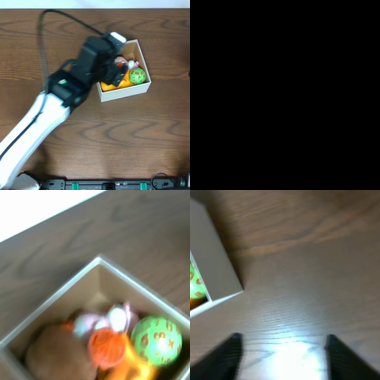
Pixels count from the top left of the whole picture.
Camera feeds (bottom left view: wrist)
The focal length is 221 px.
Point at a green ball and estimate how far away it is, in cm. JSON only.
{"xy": [157, 340], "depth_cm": 27.0}
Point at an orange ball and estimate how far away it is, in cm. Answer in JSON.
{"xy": [106, 349], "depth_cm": 29.0}
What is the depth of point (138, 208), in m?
0.507
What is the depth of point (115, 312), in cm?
33.8
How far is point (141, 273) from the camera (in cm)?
42.7
